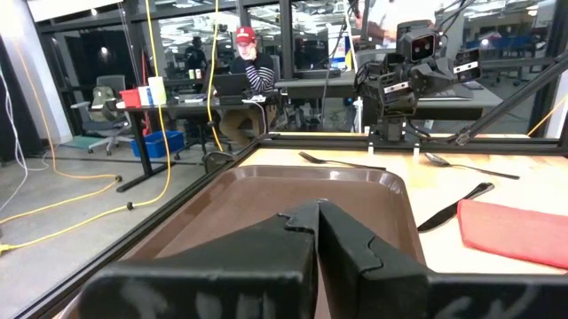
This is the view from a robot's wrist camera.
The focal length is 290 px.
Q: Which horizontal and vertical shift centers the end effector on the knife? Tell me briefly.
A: Slide 0.225 m to the right and 0.164 m down.
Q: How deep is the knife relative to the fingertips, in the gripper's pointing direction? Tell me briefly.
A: Around 0.276 m forward.
